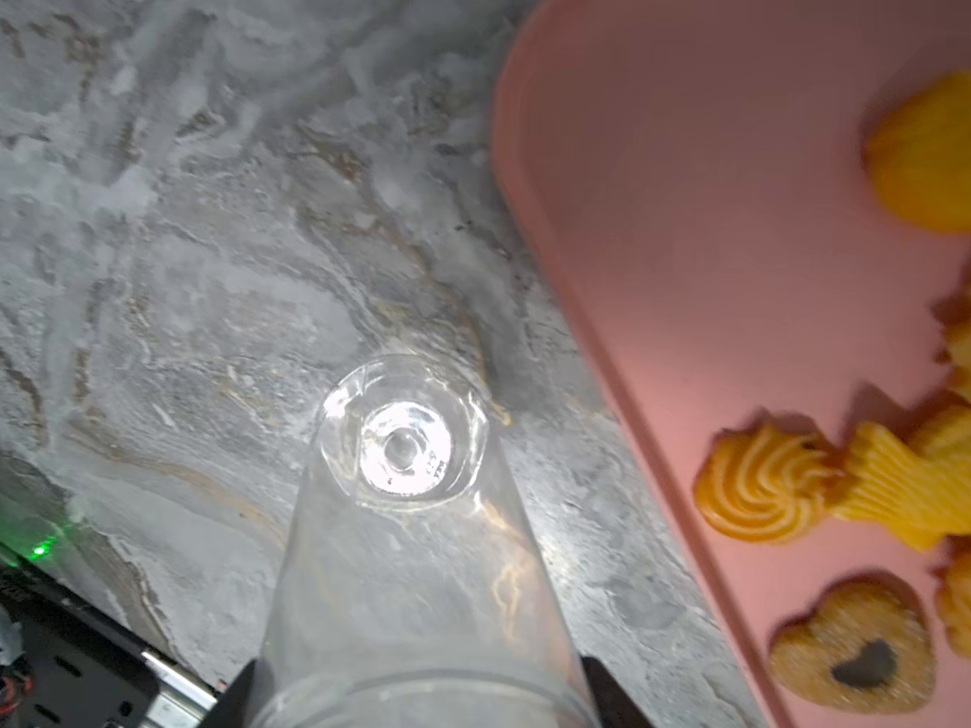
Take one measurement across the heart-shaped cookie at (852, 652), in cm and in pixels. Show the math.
True span ~ 4.7 cm
Edges: (852, 581), (852, 712)
Span in the image = 712 - 581 = 131 px
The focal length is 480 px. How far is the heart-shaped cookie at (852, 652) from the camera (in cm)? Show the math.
Depth = focal length * true span / span in the image = 480 * 4.7 / 131 = 17.2 cm
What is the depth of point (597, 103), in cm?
13.7
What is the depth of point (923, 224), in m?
0.128
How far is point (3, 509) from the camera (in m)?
0.231
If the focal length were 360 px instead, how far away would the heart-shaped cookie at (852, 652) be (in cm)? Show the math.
Depth = focal length * true span / span in the image = 360 * 4.7 / 131 = 12.9 cm
